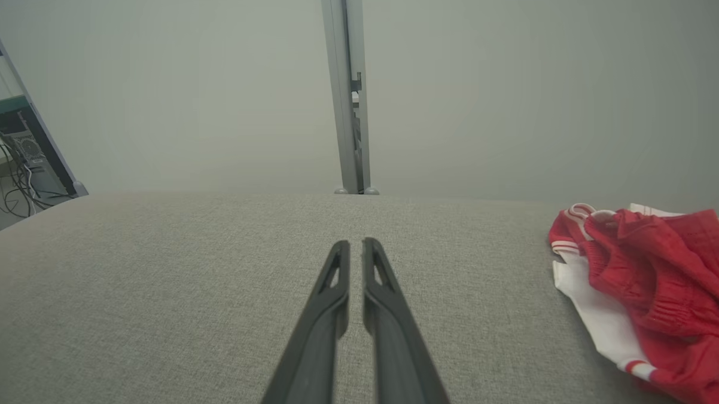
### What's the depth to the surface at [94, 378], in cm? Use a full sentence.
In this image, the depth of the surface at [94, 378] is roughly 18.7 cm.

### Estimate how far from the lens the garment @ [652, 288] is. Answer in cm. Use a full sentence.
The garment @ [652, 288] has a depth from the camera of 17.7 cm.

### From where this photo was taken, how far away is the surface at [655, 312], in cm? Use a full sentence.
From the lens, the surface at [655, 312] is about 16.4 cm away.

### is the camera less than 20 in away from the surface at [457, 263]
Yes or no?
yes

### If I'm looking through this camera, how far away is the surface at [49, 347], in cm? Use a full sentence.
The estimated depth of the surface at [49, 347] from the camera is 21.2 cm.

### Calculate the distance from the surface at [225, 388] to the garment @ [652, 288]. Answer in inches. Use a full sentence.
The distance from the surface at [225, 388] to the garment @ [652, 288] is 10.9 in.

